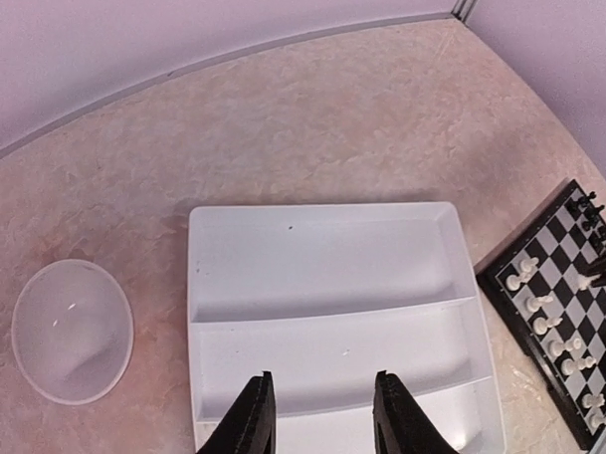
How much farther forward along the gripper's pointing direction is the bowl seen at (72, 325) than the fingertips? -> About 11.9 centimeters
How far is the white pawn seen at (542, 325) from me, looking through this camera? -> About 31.9 centimeters
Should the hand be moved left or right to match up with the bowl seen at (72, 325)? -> Left
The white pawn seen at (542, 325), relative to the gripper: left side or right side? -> Right
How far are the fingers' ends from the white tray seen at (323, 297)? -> About 22.9 centimeters
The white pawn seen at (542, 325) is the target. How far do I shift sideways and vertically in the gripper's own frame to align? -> 24.4 centimeters right, 16.1 centimeters down
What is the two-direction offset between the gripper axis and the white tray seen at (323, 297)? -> 0.4 centimeters right, 12.2 centimeters down
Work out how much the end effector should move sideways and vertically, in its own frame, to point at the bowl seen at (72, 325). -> 22.0 centimeters left, 10.9 centimeters down
